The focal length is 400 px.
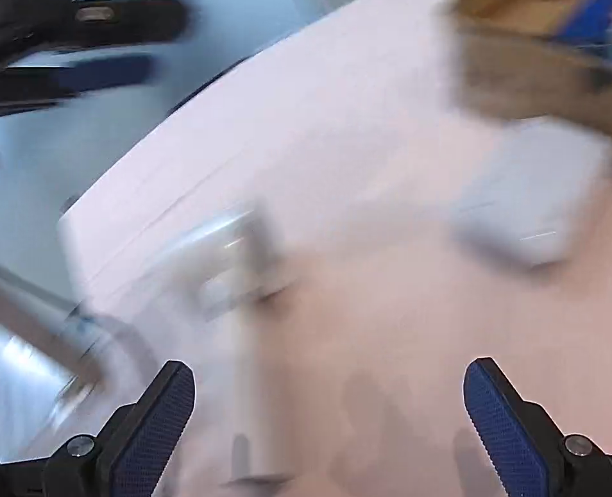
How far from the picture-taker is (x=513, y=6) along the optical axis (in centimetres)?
29.0

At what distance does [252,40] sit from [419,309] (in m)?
1.564

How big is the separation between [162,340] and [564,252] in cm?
27.3

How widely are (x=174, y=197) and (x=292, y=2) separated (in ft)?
4.432

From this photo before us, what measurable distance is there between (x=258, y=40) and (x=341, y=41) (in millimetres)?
1132

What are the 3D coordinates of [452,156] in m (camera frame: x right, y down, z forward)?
(0.106, -0.068, 0.269)

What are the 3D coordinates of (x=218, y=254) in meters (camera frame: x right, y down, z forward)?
(-0.053, 0.003, 0.237)

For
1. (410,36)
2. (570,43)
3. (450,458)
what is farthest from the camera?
(410,36)

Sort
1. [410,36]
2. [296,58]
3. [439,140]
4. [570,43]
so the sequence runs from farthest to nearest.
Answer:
[296,58] > [410,36] > [439,140] > [570,43]

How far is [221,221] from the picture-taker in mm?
244

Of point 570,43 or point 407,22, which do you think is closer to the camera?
point 570,43

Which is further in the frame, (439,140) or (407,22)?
(407,22)

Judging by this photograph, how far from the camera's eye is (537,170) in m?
0.195

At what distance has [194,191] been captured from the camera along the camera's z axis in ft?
1.308

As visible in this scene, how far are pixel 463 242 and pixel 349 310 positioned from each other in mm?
78

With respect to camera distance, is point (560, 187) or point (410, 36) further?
point (410, 36)

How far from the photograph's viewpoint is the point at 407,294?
0.216 m

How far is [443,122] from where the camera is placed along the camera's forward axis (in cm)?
29.7

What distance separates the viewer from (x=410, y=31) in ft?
1.462

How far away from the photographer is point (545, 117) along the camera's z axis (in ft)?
0.758

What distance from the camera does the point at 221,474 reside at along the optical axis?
0.628ft

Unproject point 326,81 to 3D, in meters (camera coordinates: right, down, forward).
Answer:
(0.022, -0.198, 0.437)

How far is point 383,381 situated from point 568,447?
0.133 metres
